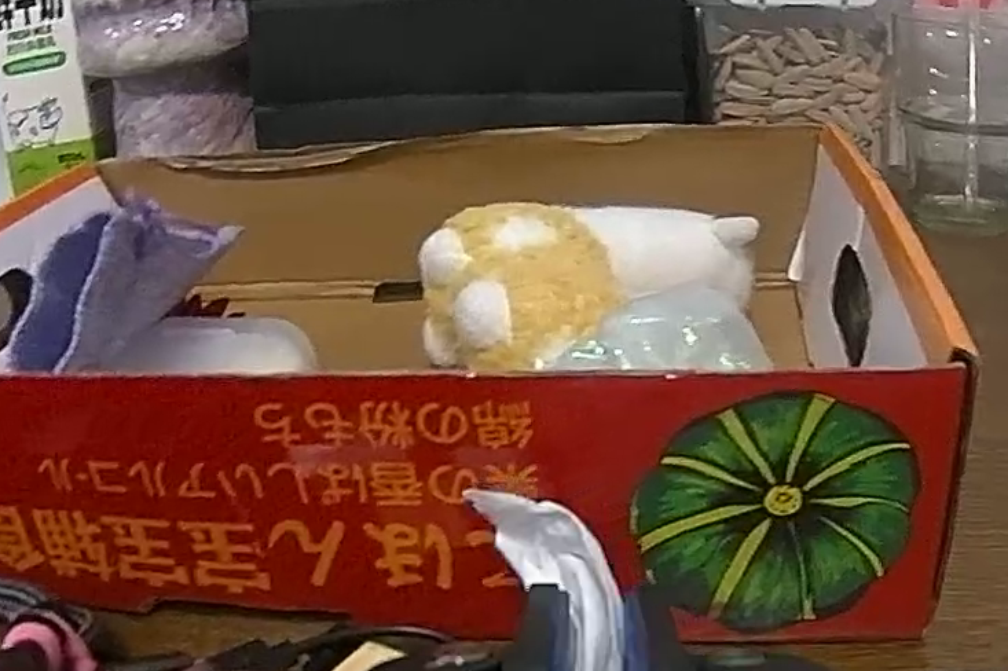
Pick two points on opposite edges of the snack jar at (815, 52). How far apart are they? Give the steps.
Actual size ≈ 10.5 cm
Opposite edges: (700, 32), (893, 67)
Size in pixels = sqrt((893 - 700)^2 + (67 - 32)^2) = 196 px
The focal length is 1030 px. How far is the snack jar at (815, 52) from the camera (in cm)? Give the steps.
Depth = focal length * actual size / size in pixels = 1030 * 10.5 / 196 = 55.2 cm
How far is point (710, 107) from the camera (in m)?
0.55
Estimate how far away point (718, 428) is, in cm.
20.1
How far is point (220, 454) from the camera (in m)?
0.21
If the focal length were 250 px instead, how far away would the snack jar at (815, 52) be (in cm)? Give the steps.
Depth = focal length * actual size / size in pixels = 250 * 10.5 / 196 = 13.4 cm
